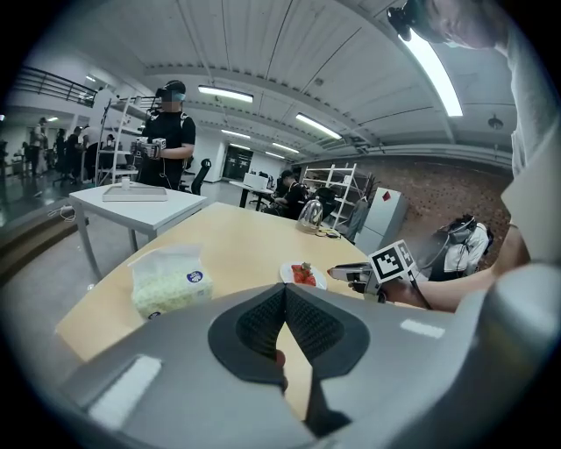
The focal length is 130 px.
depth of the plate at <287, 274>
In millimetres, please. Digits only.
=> 375
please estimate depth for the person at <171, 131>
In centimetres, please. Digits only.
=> 76.1
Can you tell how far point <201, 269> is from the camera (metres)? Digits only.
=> 0.206
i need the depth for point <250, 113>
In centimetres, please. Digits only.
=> 339.3
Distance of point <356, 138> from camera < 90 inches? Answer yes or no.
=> no
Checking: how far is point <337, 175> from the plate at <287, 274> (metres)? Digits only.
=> 4.588
